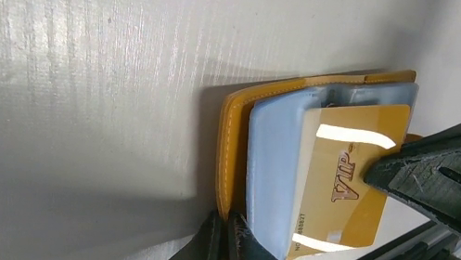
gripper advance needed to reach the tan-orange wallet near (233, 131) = 13 mm.
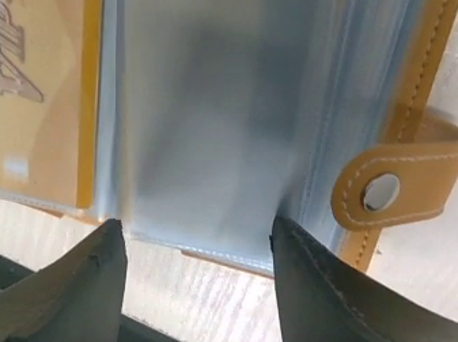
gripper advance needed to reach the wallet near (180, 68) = 29 mm.
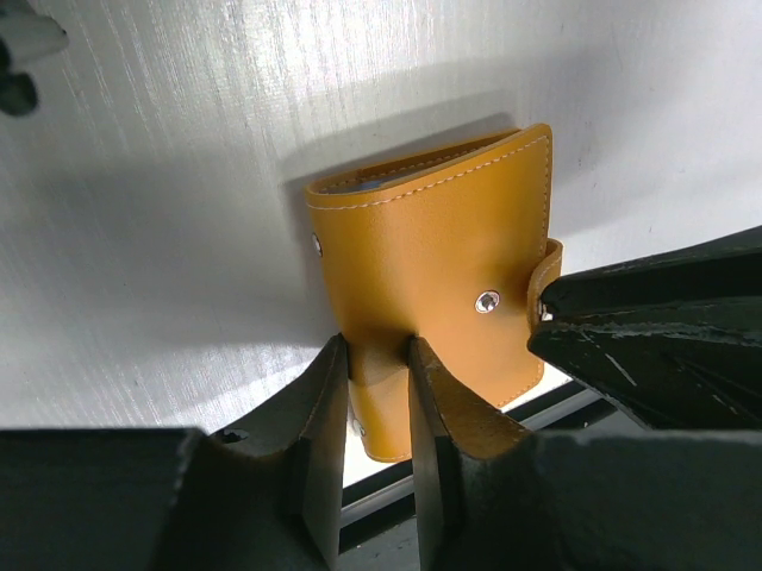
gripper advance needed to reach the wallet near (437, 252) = 11 mm.
